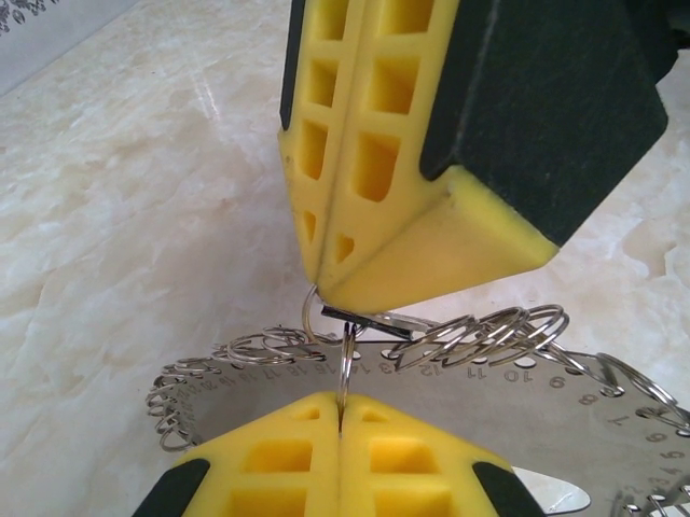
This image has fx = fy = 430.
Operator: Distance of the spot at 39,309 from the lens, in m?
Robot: The camera is 0.277 m from the spot at 39,309.
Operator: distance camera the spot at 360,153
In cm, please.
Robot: 6.8 cm from the camera.
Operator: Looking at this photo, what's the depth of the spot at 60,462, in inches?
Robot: Somewhere near 8.4 in.
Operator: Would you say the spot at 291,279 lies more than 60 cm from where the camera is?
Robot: no
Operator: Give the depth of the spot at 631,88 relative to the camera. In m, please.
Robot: 0.064 m from the camera.
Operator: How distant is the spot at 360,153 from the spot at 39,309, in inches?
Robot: About 11.6 in, straight-line.
